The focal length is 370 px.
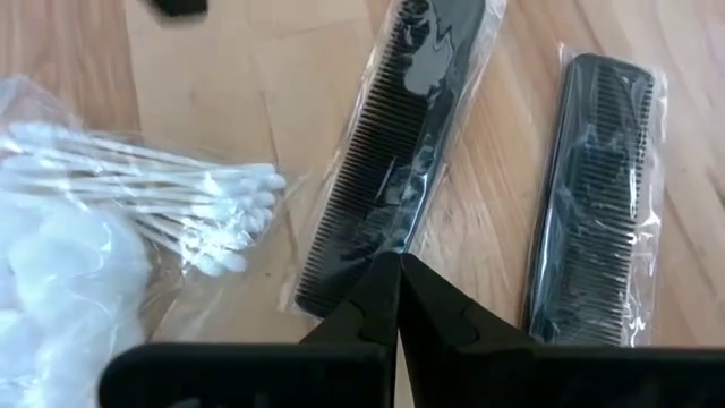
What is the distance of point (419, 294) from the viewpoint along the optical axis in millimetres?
79

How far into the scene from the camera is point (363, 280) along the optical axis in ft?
0.284

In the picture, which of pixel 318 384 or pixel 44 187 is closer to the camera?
pixel 318 384

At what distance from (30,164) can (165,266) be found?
0.176ft

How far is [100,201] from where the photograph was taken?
12.0cm

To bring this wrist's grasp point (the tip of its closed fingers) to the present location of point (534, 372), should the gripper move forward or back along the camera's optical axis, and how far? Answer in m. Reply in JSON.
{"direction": "back", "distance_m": 0.073}

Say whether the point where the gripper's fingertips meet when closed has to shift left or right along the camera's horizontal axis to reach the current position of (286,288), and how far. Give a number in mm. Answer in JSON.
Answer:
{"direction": "left", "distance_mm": 36}

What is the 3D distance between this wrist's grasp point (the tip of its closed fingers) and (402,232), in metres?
0.019

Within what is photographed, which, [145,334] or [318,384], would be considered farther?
[145,334]

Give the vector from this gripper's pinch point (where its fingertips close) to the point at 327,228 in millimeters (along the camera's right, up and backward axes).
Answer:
(-22, 11, -19)

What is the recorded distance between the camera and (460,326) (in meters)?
0.064

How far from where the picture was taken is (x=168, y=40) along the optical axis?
0.459 feet

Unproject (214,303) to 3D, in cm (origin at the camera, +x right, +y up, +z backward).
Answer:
(-4.9, -3.3, -12.3)

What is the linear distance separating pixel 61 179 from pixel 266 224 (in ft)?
0.219

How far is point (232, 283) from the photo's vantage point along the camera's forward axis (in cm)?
12.4

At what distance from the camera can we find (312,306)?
12.2cm

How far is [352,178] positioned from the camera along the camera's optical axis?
13.0 cm

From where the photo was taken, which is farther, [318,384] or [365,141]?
[365,141]

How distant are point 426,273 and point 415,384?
1.02 inches

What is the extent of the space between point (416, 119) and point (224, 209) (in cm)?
7.3

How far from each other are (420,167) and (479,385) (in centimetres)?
8.6

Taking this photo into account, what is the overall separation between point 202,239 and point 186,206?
0.040ft

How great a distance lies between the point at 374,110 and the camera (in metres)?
0.133

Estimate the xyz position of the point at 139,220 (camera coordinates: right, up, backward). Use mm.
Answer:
(-73, -5, -121)

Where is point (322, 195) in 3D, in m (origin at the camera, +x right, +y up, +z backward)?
(-0.014, 0.004, -0.131)
